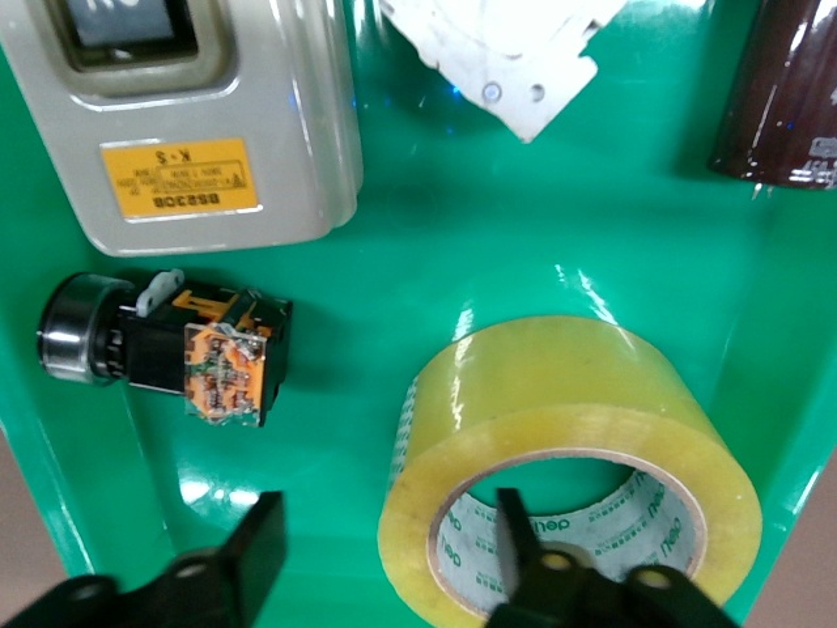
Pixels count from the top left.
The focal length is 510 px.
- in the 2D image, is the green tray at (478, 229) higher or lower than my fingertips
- higher
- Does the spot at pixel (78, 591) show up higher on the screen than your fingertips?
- no
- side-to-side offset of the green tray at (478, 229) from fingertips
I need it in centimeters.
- 2.7 cm right
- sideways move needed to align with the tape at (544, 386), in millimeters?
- 43 mm right
